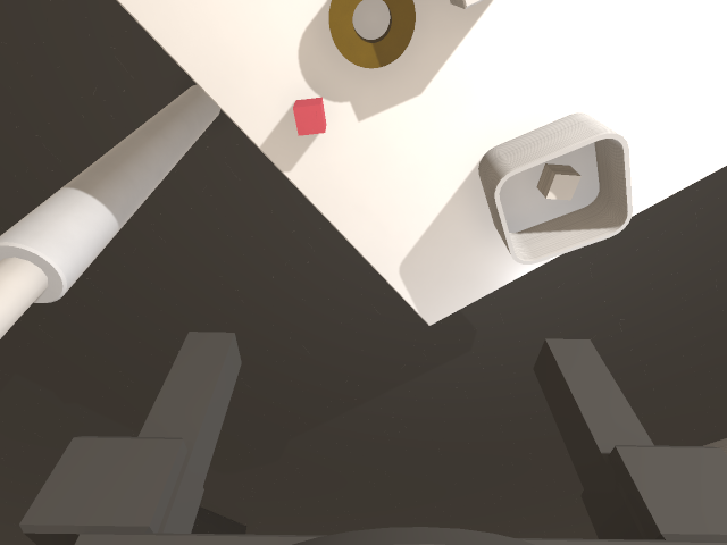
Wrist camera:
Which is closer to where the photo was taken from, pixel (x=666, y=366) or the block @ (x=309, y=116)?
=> the block @ (x=309, y=116)
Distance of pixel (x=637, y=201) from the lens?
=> approximately 1.5 feet
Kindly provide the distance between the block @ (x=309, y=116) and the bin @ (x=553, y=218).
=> approximately 1.0 feet
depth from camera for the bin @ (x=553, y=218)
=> approximately 1.5 feet
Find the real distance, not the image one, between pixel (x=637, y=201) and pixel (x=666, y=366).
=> approximately 5.6 feet
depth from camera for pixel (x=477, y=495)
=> approximately 8.0 feet
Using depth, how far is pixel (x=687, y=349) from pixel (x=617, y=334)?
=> approximately 1.1 feet
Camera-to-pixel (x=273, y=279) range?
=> approximately 4.7 feet
